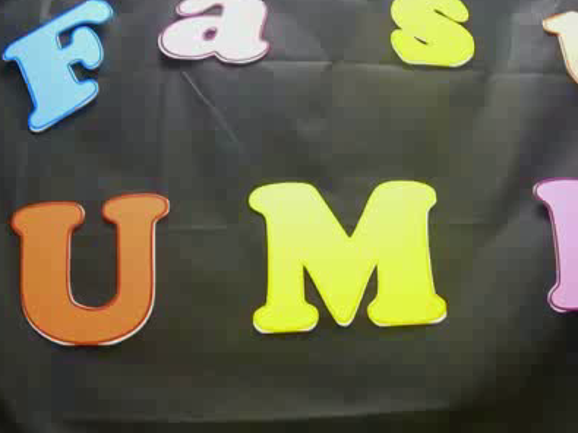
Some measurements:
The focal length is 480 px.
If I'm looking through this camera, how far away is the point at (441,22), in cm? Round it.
I'd say 92 cm.
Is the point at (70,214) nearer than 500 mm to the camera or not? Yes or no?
No.
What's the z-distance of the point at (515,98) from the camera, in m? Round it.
The camera is 0.87 m from the point at (515,98).
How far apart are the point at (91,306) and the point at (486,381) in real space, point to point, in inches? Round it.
Close to 28 in.
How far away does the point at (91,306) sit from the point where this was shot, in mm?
Close to 761 mm.
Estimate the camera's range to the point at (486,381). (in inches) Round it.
Close to 28 in.
